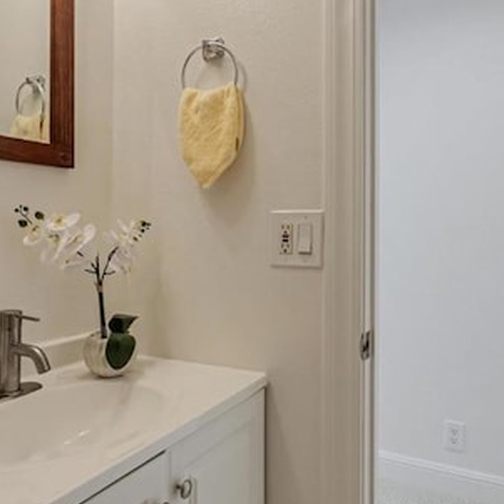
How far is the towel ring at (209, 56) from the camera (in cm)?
127.9
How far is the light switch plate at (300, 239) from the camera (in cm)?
119.1
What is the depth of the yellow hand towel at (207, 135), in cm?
125.6
